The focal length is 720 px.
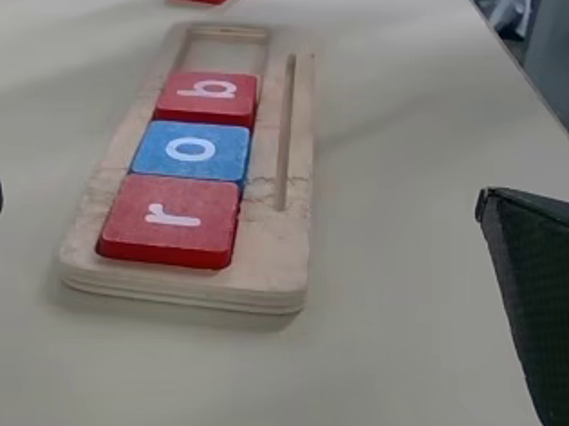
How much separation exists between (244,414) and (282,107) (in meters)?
0.118

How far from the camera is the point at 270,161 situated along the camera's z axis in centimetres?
19.8

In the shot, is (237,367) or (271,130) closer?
(237,367)

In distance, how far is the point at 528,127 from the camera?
0.252 meters

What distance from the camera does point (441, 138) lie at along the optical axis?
23.9cm

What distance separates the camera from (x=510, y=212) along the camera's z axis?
0.099 meters

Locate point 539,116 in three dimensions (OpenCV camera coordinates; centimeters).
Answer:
(8.8, -3.4, 26.0)

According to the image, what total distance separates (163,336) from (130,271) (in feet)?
0.054

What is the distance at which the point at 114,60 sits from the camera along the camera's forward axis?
10.84 inches

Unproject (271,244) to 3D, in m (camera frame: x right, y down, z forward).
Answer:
(-0.003, 0.007, 0.169)

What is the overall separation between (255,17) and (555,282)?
245 millimetres

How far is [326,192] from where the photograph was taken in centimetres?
20.6

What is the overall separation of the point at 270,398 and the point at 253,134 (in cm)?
9.1

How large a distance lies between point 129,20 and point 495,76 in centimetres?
15.6

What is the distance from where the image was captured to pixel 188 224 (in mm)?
165

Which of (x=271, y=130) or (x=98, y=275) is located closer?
(x=98, y=275)

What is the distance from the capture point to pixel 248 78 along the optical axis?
237 millimetres

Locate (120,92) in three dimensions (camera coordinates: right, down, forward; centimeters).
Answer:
(-6.0, -4.4, 25.3)

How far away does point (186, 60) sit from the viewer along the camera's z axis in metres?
0.264

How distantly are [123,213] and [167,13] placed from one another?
0.174 m
